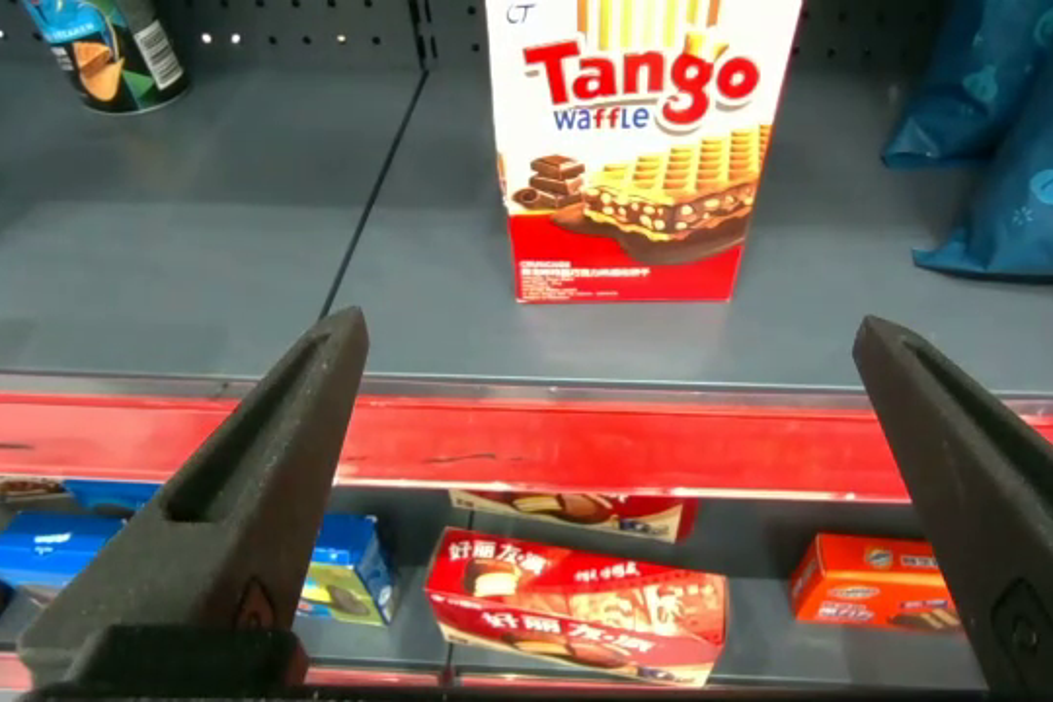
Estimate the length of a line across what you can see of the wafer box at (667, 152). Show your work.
Physical size ~ 9.7 cm
Edges: (498, 152), (765, 152)
Size in the image = 765 - 498 = 267 px
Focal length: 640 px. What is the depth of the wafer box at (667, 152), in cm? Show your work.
Distance = focal length * physical size / size in the image = 640 * 9.7 / 267 = 23.3 cm
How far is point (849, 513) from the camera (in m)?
0.63
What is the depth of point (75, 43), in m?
0.37
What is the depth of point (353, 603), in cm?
55.2
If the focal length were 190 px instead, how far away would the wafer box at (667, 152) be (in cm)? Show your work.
Distance = focal length * physical size / size in the image = 190 * 9.7 / 267 = 6.9 cm
